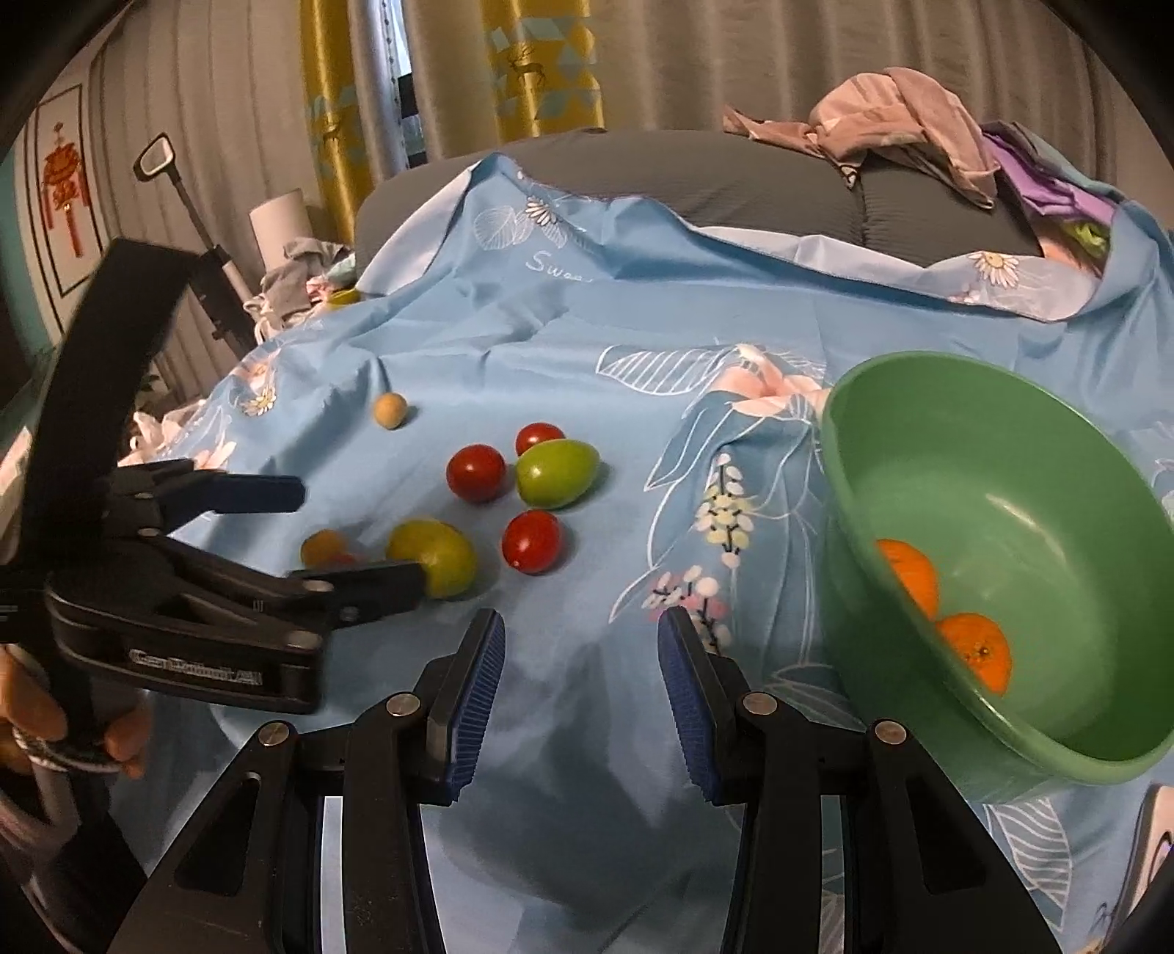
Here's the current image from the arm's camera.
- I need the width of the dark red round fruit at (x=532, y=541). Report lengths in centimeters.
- I'd estimate 2.6 centimeters.
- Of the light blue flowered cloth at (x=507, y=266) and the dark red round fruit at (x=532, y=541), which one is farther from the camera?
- The farther one is the light blue flowered cloth.
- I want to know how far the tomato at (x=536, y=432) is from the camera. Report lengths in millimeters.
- Close to 244 millimeters.
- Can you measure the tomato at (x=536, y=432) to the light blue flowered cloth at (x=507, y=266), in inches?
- Approximately 15.0 inches.
